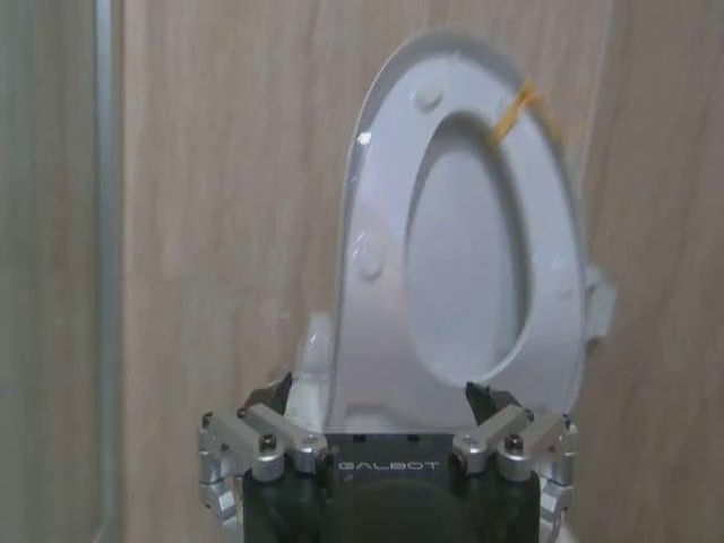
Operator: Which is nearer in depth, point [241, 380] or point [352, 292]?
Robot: point [352, 292]
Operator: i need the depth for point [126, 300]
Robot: about 73.3 centimeters
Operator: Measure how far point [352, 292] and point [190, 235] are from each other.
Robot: about 43.5 centimeters
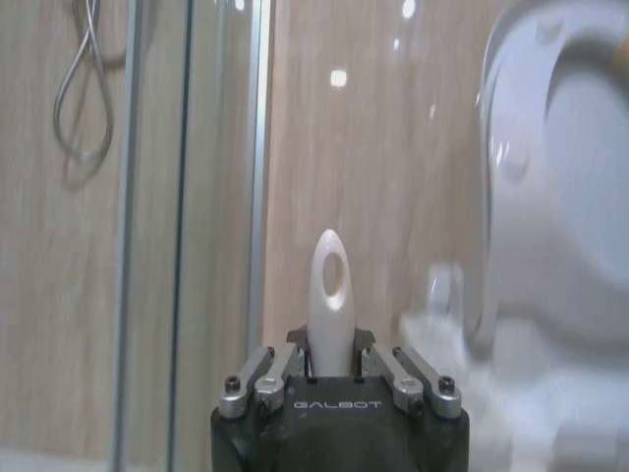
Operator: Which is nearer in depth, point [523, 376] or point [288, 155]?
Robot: point [523, 376]
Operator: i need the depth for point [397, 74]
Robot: about 81.4 centimeters
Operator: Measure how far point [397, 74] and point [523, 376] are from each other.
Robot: about 60.1 centimeters
